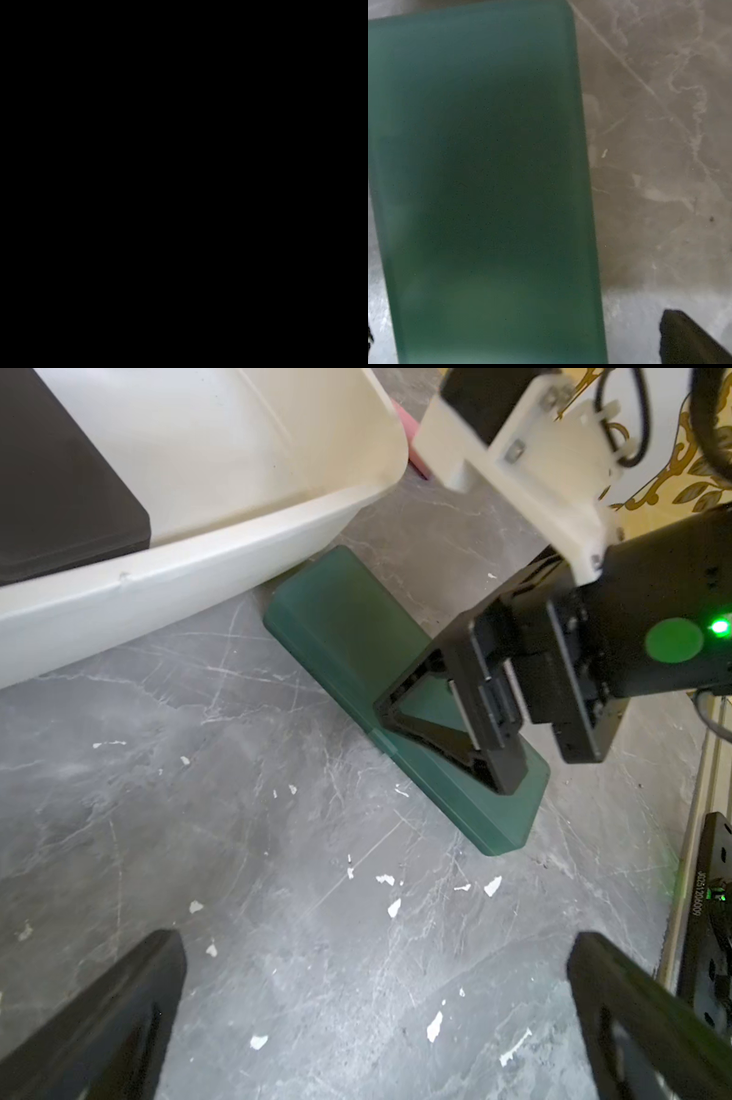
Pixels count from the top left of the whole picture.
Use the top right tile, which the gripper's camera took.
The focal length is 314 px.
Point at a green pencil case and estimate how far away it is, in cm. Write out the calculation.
Location: (477, 182)
Edge pixels: (377, 230), (592, 208)
Size in pixels = √((592 - 377)² + (230 - 208)²) = 216 px
Real size ≈ 6.9 cm
Depth = focal length · real size / size in pixels = 314 · 6.9 / 216 = 10.0 cm
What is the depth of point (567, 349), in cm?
10.3
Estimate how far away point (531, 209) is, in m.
0.099
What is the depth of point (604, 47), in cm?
11.9
